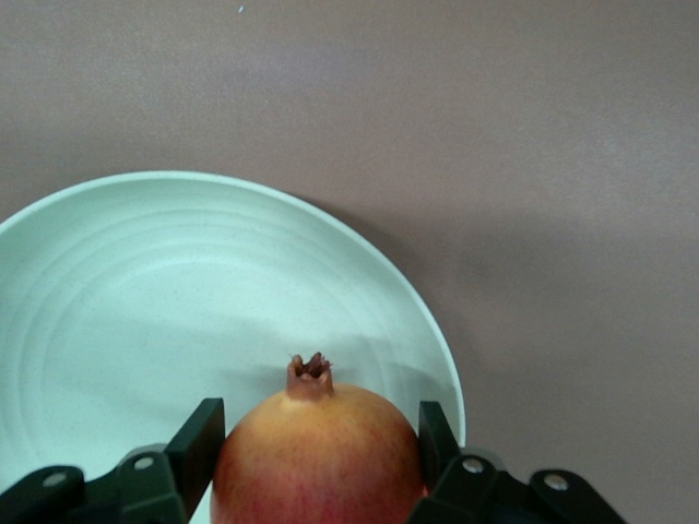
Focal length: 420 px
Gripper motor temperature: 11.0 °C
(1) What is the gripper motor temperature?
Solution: 11.0 °C
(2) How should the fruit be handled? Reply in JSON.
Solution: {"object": "pomegranate", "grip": "both sides, around the middle", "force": "gentle but firm", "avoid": "pulling on the crown"}
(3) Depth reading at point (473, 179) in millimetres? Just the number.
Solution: 180
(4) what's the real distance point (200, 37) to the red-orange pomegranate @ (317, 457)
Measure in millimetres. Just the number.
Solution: 161
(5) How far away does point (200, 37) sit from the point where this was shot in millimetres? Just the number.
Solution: 167
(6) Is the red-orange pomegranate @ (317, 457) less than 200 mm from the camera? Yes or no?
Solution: yes
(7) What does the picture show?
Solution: A robot gripper's black fingers are on either side of a pomegranate over a pale green plate on a brownish-grey surface.
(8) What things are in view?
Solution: Pomegranate, plate, gripper fingers, tabletop
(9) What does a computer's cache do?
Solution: It keeps frequently used data close at hand so it can be accessed faster.
